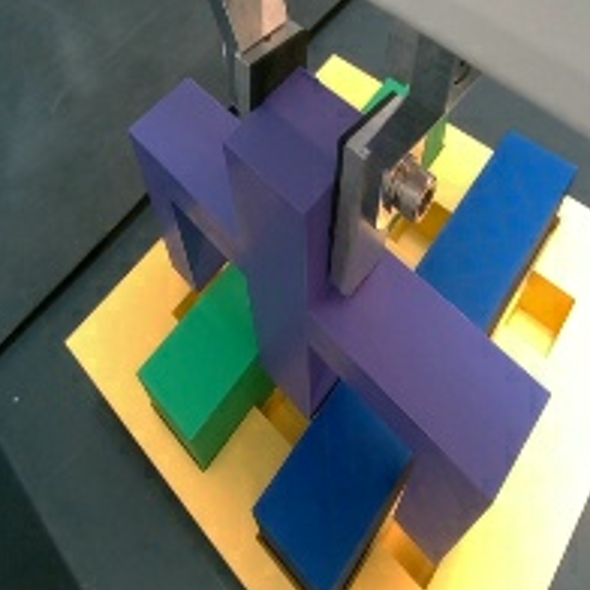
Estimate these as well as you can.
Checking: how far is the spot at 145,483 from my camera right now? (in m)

0.269 m

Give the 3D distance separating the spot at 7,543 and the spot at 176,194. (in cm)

16.5 cm

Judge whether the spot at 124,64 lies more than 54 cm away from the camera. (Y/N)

N

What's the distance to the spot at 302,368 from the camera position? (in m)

0.173 m

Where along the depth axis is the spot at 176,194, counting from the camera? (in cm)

17.5 cm

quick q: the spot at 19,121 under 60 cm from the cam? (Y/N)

Y

